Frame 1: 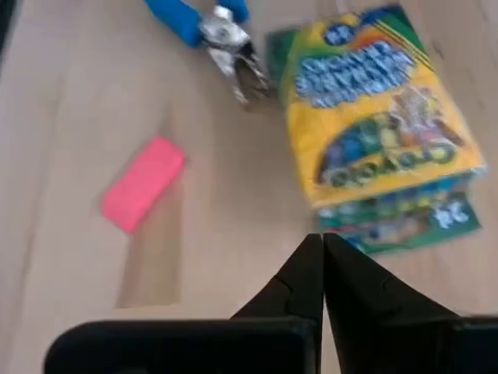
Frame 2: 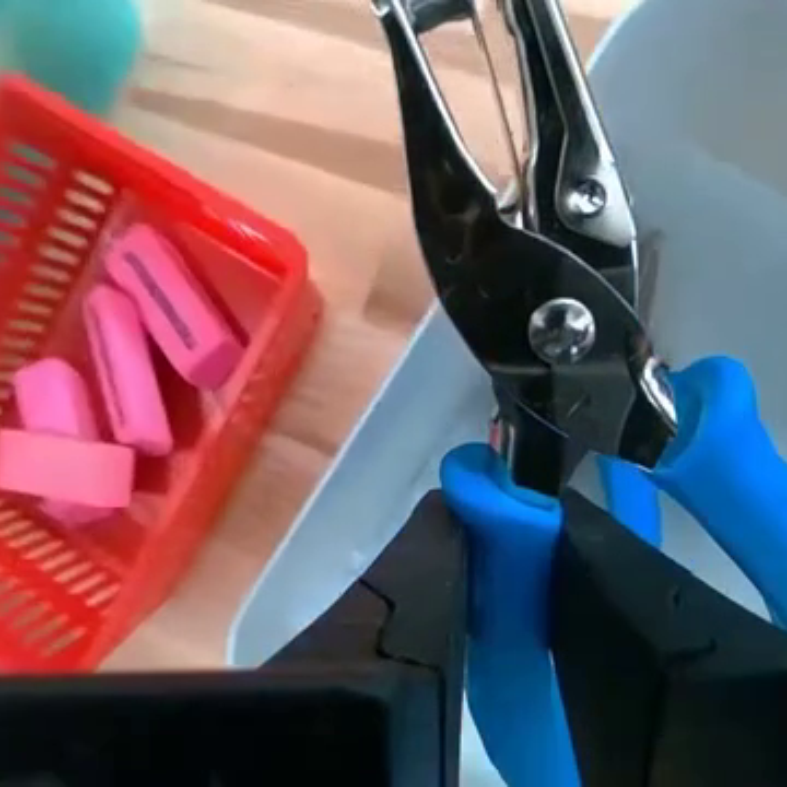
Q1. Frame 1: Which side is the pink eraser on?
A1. Left

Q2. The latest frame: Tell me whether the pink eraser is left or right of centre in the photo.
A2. Left

